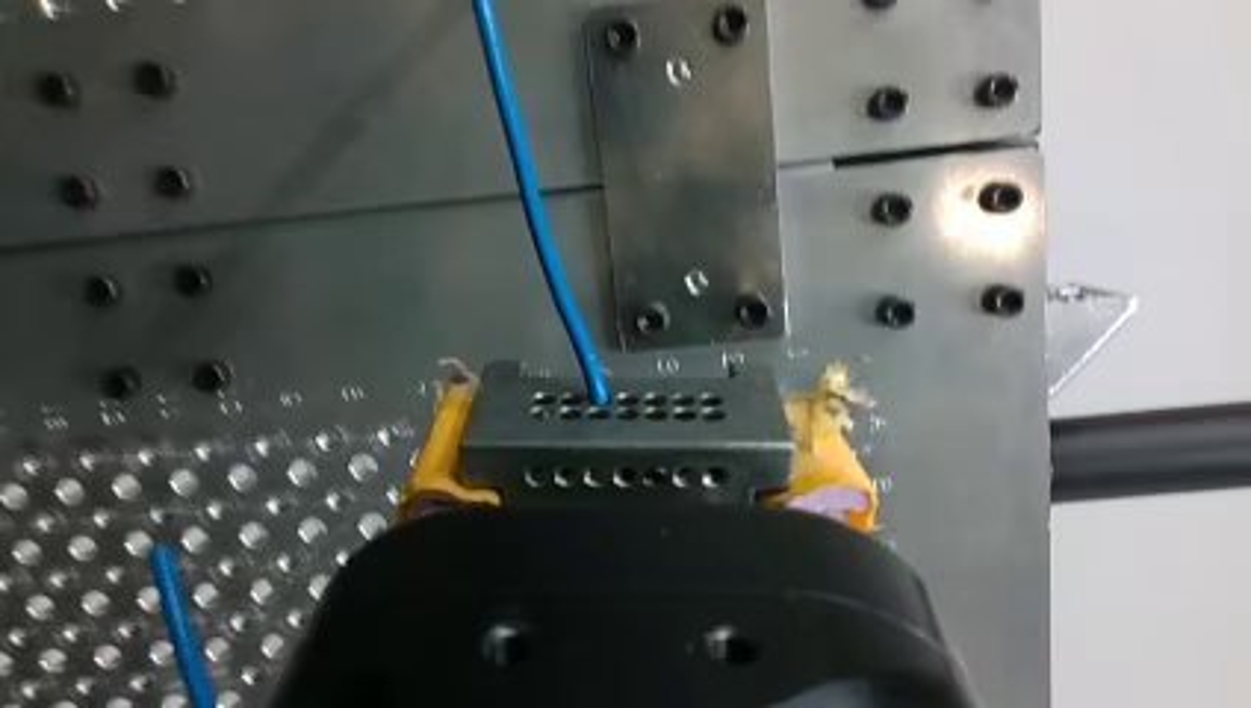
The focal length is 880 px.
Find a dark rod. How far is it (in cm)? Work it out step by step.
Position in the image: (1152, 449)
Endpoints: (1148, 412), (1154, 495)
Span in the image = √((1154 - 1148)² + (495 - 412)²) = 83 px
Real span ≈ 2.8 cm
Distance from the camera = focal length × real span / span in the image = 880 × 2.8 / 83 = 29.7 cm
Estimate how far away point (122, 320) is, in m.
0.281
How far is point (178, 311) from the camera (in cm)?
28.0
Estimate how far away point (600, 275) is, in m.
0.269
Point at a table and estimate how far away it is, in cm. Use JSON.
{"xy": [296, 296], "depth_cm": 27.6}
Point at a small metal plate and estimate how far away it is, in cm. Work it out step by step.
Position in the image: (685, 169)
Endpoints: (603, 178), (773, 167)
Span in the image = √((773 - 603)² + (178 - 167)²) = 170 px
Real span ≈ 5.0 cm
Distance from the camera = focal length × real span / span in the image = 880 × 5.0 / 170 = 25.9 cm
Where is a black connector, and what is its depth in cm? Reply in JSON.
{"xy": [615, 435], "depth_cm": 11.5}
